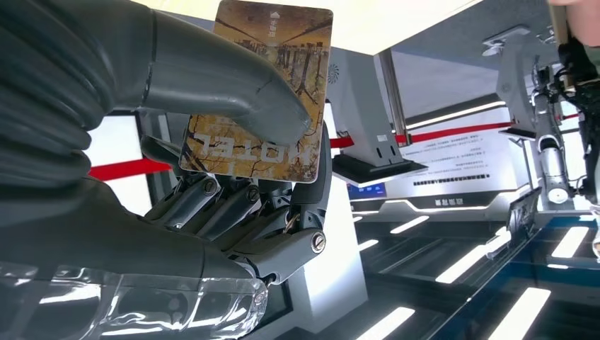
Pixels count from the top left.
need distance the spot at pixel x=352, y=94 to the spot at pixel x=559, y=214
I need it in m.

Around 5.62 m

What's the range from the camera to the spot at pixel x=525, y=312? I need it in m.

Around 2.65 m

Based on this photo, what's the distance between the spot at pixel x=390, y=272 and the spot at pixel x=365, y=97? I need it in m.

Around 3.51 m

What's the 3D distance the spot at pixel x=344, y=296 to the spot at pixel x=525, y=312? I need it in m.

Around 1.74 m

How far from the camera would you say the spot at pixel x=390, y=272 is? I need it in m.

Around 4.28 m

